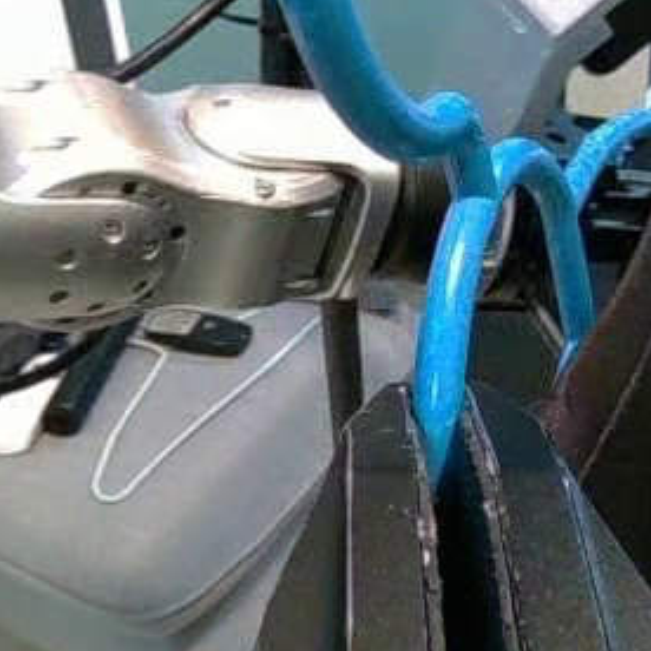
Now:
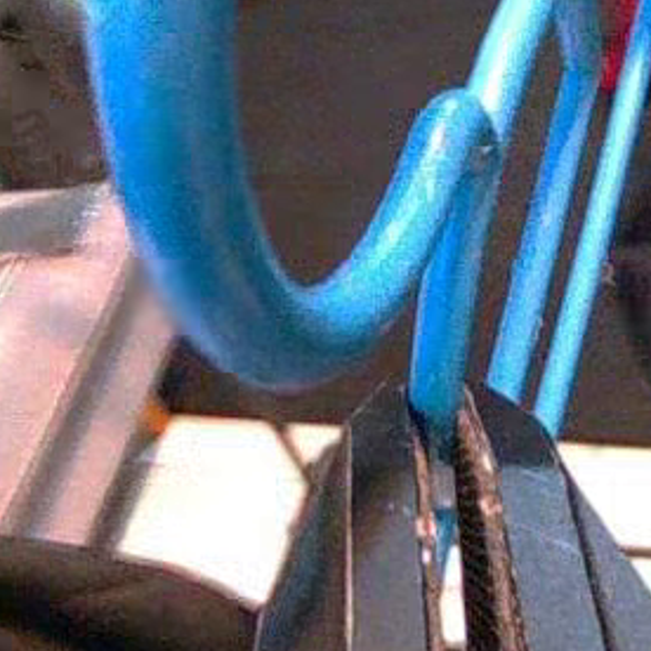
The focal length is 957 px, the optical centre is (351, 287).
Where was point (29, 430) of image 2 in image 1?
[313, 459]
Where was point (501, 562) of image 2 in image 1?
on the gripper
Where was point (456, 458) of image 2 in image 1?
on the gripper
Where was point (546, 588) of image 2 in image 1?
on the gripper
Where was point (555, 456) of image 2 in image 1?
on the gripper
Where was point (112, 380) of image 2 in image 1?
hidden
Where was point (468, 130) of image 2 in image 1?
moved
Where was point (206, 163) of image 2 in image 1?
moved
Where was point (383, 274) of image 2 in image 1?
moved
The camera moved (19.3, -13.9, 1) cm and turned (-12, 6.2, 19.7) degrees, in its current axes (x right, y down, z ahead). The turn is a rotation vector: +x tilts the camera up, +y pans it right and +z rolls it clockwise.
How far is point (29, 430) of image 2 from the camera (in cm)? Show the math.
Same point in image 1: (313, 459)
Lens distortion: small
Corrected for the turn = (313, 459) rotated by (12, -6.2, -19.7) degrees = (238, 281)
Shift in x = 238 - 29 = 209 px
Pixels from centre = 238 - 351 = -113 px
Depth = (focal length * move right - pixels from centre * move ahead) / shift = (957 * 19.3 - (-113) * 1) / 209 = (18470.1 - (-113)) / 209 = 18583.1 / 209 = 88.9 cm
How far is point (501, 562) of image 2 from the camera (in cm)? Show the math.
Same point in image 1: it moves with the camera, so can't triangulate
Depth ≈ 7.8 cm
